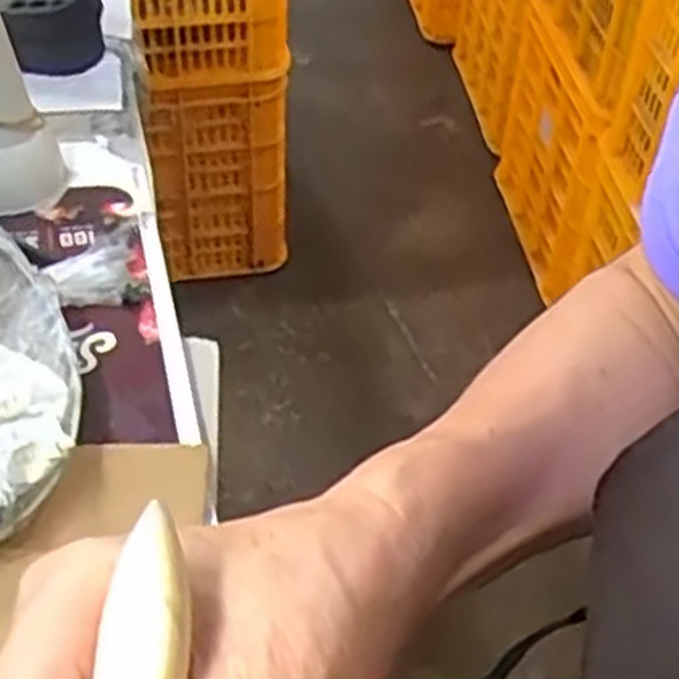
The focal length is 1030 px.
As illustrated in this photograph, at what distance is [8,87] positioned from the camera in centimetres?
67.3

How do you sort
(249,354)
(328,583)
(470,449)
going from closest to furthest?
(328,583), (470,449), (249,354)

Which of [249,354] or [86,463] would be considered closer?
[86,463]

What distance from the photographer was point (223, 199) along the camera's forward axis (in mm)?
1625

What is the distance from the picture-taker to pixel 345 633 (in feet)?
0.67

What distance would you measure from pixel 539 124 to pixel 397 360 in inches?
17.53

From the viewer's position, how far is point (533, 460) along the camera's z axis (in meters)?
0.31

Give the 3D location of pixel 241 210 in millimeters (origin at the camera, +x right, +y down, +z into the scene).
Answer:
(-160, -209, 1660)

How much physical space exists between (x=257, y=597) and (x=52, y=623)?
4.0 centimetres

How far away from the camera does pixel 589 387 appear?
1.099ft

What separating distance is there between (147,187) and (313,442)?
2.887 feet

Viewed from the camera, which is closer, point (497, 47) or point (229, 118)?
point (229, 118)

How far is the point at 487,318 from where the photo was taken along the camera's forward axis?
174.3 centimetres

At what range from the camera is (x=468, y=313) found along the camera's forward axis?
172.6 cm

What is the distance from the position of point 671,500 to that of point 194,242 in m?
1.46

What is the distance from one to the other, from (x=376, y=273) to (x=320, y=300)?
0.417 ft

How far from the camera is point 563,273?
1.56 metres

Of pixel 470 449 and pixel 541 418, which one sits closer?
pixel 470 449

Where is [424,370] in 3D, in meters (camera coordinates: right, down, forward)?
(0.136, 0.049, 1.644)

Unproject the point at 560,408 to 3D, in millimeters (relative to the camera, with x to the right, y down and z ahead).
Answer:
(69, 22, 323)

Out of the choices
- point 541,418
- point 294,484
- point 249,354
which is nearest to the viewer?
point 541,418

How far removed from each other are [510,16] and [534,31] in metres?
0.15

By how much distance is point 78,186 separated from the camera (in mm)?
648
